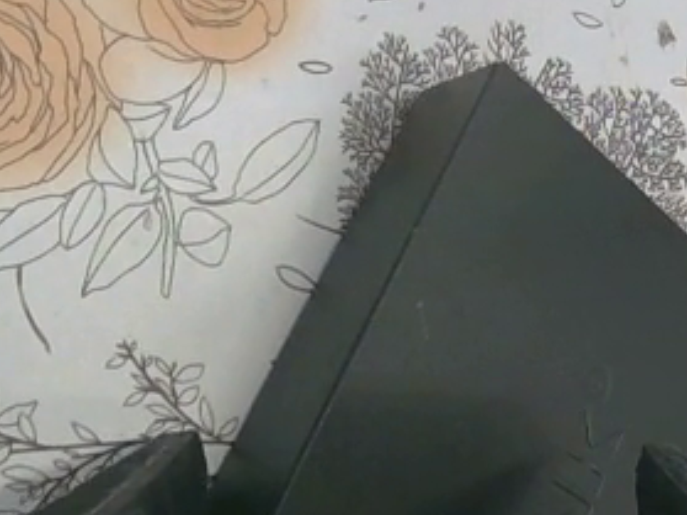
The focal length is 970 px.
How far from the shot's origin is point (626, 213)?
0.169 m

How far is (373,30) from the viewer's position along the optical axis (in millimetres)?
179

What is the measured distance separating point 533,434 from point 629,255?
38mm

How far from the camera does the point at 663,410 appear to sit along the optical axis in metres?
0.171

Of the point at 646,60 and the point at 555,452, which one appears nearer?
the point at 555,452

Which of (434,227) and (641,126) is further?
(641,126)

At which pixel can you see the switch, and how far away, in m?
[523, 365], 0.156 m

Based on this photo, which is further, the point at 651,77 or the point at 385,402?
the point at 651,77

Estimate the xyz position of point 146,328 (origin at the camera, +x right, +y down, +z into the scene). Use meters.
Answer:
(-0.031, 0.011, 0.154)

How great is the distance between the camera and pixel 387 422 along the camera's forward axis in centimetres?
14.3

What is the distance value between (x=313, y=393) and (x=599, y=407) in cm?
5.3

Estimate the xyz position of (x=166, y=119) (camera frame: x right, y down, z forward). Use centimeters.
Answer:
(-2.8, -2.1, 15.9)

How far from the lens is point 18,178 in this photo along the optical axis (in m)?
0.148

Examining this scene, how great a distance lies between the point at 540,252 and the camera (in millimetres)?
159

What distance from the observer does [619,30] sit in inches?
8.21

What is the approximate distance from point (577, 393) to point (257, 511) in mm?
59

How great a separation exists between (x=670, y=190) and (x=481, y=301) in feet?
0.267

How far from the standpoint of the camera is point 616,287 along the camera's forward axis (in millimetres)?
167
